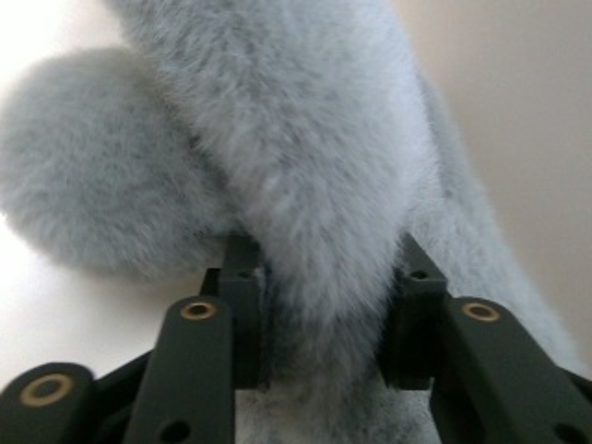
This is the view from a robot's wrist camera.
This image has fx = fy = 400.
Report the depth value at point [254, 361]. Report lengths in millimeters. 80 millimeters
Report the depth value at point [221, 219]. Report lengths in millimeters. 92 millimeters
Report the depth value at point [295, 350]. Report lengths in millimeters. 86 millimeters
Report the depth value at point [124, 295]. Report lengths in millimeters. 119 millimeters
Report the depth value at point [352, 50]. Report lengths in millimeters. 87 millimeters
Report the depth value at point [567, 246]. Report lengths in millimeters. 203 millimeters
